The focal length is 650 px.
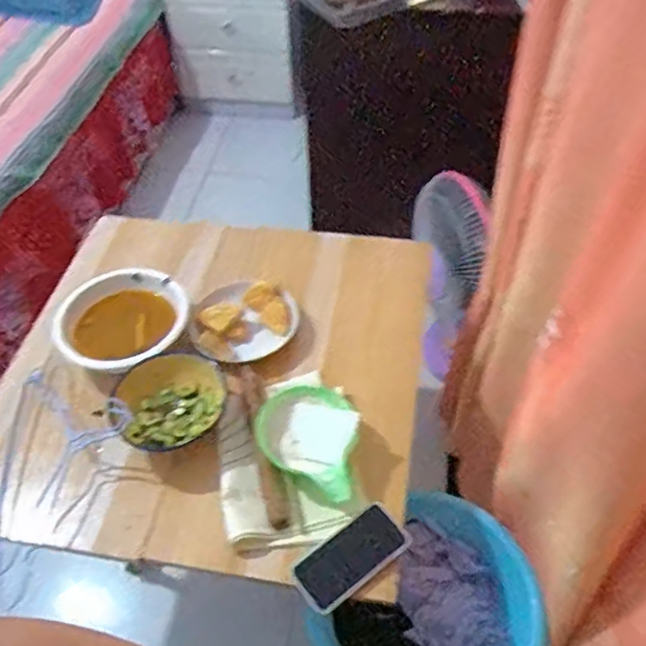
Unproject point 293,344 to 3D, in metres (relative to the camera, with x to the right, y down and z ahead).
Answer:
(-0.050, 0.036, 1.091)

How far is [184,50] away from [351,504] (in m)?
1.849

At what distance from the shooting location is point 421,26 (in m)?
1.356

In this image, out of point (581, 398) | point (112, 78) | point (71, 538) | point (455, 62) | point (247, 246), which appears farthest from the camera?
point (112, 78)

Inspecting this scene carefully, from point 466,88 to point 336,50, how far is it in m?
0.318

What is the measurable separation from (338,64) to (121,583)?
1.096m

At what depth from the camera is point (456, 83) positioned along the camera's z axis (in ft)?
4.841

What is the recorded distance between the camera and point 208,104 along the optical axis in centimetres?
229.5

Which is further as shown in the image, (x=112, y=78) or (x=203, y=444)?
(x=112, y=78)

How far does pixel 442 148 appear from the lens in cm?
158.4

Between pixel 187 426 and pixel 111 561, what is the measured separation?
0.214 m

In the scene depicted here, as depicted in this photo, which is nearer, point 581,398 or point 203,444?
point 581,398

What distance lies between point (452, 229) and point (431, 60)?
37.4cm

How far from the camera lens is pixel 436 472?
152.7 centimetres

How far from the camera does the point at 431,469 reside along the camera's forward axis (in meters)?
1.531

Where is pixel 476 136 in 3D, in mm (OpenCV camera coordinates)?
(362, -443, 1560)

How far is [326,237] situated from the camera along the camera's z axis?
1.318 m

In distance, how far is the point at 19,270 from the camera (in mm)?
1642

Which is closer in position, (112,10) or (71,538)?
(71,538)

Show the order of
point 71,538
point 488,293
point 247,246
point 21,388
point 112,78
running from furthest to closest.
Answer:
point 112,78 > point 247,246 > point 488,293 > point 21,388 > point 71,538

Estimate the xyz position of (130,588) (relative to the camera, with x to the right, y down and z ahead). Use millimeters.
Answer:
(-262, 361, 872)

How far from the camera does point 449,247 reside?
5.149 feet

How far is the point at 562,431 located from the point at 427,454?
0.878 m
